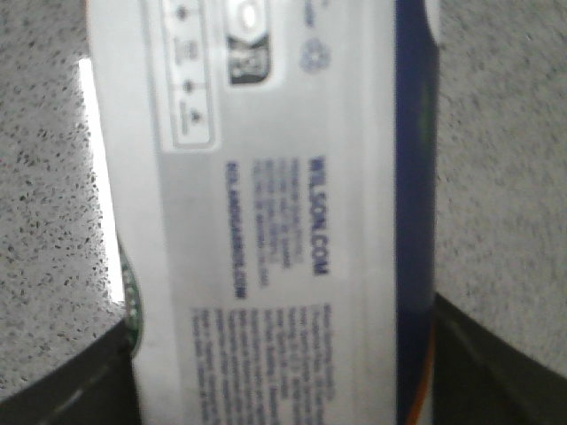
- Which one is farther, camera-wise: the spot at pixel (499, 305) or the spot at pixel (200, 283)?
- the spot at pixel (499, 305)
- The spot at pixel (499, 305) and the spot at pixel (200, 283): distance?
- 19.7 centimeters
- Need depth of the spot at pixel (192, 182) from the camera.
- 6.9 centimeters
